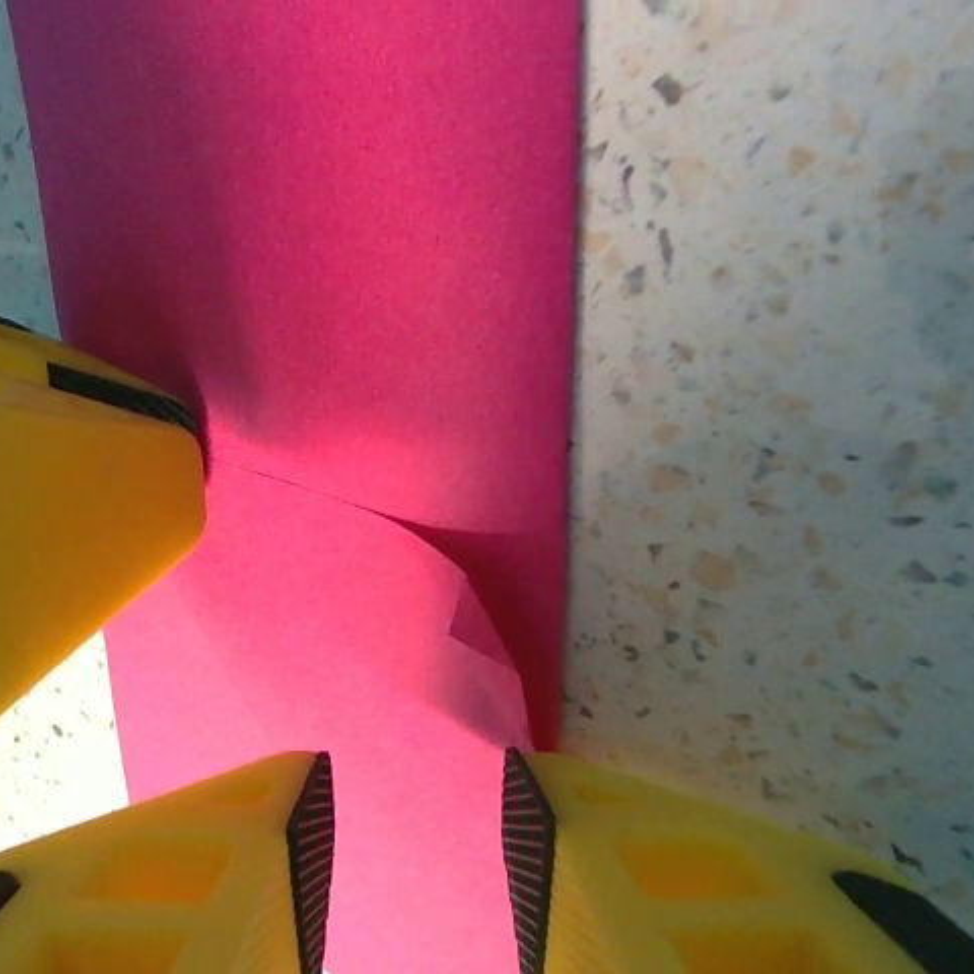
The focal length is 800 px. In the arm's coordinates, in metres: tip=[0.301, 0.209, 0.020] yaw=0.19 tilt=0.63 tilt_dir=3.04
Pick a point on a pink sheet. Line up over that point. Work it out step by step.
Pink sheet: at (311, 197)
Spot straight below the gripper: (479, 734)
Gap right in the image ~ -0.024 m
Gap up in the image ~ 0.067 m
Image right, in the arm's axes = (cos(yaw), sin(yaw)) = (cos(0.19), sin(0.19)) = (0.982, 0.189)
Image up, in the arm's axes = (-sin(yaw), cos(yaw)) = (-0.189, 0.982)
Move = gap right * image right + gap up * image up = -0.024 * (0.982, 0.189) + 0.067 * (-0.189, 0.982) = (-0.036, 0.061) m
New position = tip + move = (0.301, 0.209) + (-0.036, 0.061) = (0.265, 0.270) m
Length of the move = sqrt((-0.036)**2 + 0.061**2) = 0.071 m
Lined up before moving (within 0.02 m)? 0.071 >= 0.02, so no
